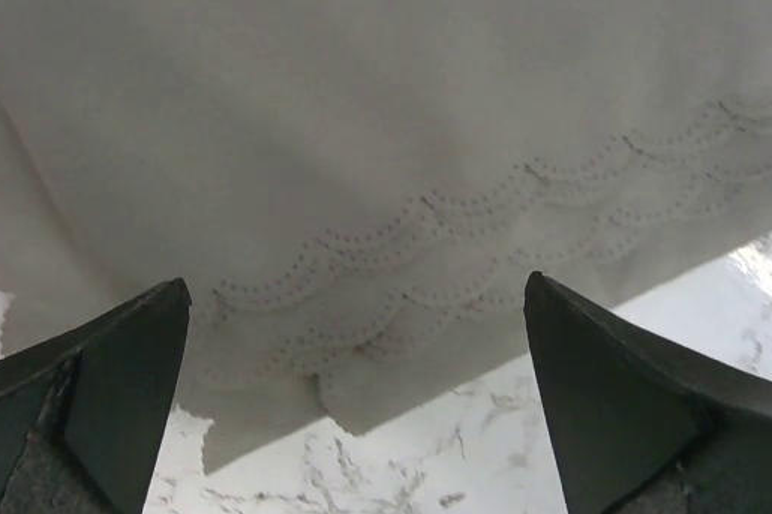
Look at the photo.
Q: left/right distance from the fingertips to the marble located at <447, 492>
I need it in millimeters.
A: 37 mm right.
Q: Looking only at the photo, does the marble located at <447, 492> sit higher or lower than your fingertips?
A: Lower.
